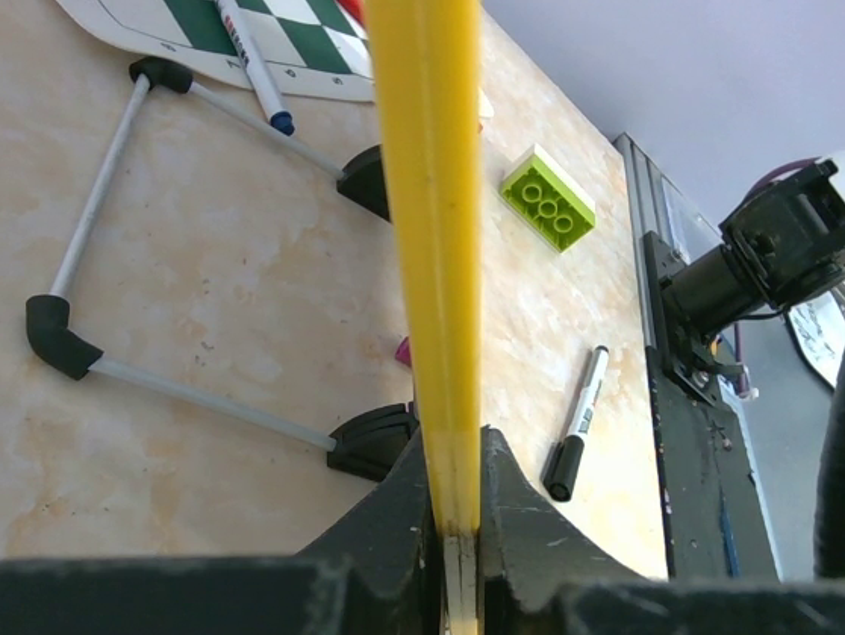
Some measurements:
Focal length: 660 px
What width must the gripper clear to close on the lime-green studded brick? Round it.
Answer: Close to 4 centimetres.
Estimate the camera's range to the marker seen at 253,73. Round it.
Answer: 31 centimetres.
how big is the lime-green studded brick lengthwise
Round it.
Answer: Somewhere around 7 centimetres.
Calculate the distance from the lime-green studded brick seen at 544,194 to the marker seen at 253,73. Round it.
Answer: Somewhere around 22 centimetres.
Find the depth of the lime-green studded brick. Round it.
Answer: Maybe 46 centimetres.
